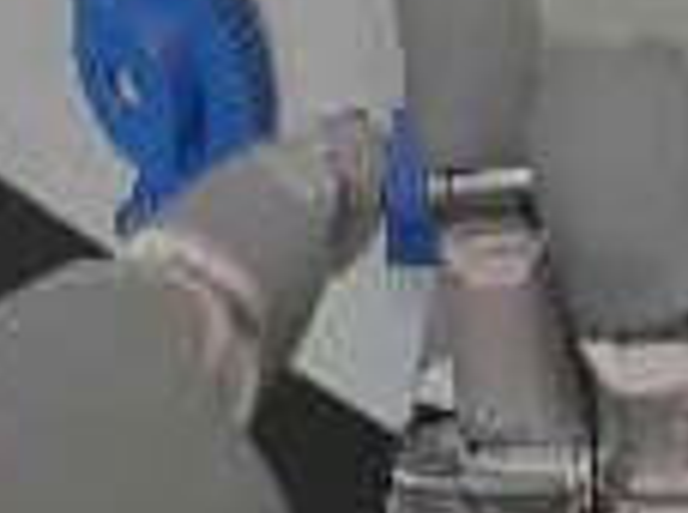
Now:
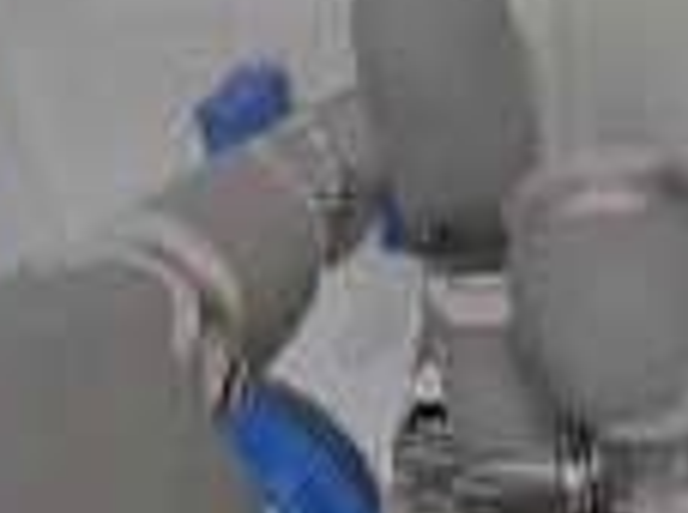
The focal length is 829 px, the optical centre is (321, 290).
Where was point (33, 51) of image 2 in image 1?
out of view
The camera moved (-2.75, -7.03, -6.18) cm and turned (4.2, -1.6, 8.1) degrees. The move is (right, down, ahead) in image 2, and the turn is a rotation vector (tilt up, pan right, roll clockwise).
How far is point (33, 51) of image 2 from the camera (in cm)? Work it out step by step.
Match in image 1: out of view, so can't triangulate
Depth ≈ 23.0 cm
